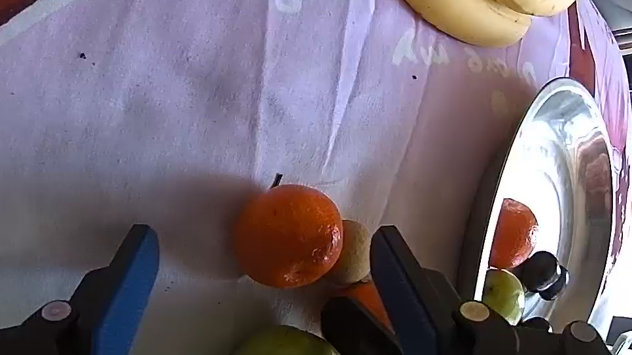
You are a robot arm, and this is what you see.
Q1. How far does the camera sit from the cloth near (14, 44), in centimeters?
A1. 11.0 centimeters from the camera.

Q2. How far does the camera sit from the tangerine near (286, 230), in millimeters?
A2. I'd say 123 millimeters.

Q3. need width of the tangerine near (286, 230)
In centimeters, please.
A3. I'd estimate 3.6 centimeters.

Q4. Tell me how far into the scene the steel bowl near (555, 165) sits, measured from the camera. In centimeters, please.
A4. Roughly 25.4 centimeters.

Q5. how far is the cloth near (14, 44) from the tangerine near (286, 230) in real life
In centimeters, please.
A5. I get 10.7 centimeters.

